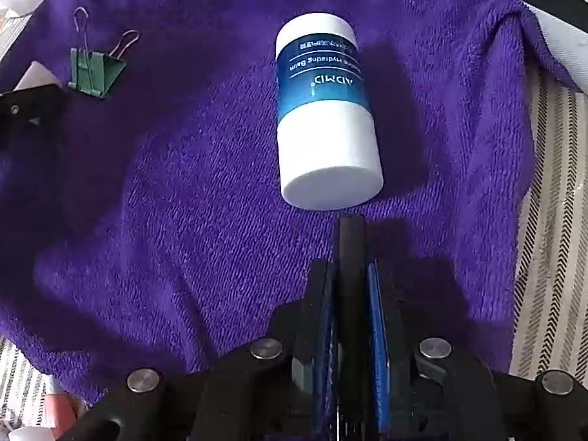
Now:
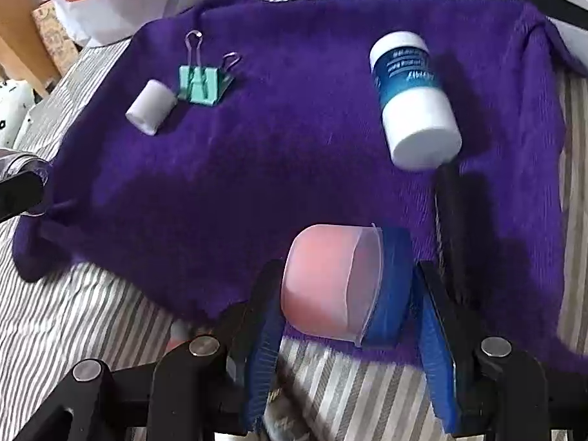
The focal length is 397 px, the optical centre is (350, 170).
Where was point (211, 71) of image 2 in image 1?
[98, 55]
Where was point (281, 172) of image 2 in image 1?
[158, 196]
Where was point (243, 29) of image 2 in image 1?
[144, 2]
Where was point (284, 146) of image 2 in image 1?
[165, 160]
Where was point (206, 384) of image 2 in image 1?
on the gripper
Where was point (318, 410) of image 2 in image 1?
out of view
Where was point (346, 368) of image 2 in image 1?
out of view
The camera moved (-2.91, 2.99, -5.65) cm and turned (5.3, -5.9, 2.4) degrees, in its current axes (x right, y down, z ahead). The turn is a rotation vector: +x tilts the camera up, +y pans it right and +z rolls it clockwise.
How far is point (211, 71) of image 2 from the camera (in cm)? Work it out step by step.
Match in image 1: (98, 55)
Lens distortion: too large to triangulate
Depth ≈ 26.8 cm
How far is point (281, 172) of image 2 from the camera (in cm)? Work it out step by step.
Match in image 1: (158, 196)
Lens distortion: too large to triangulate
Depth ≈ 22.9 cm
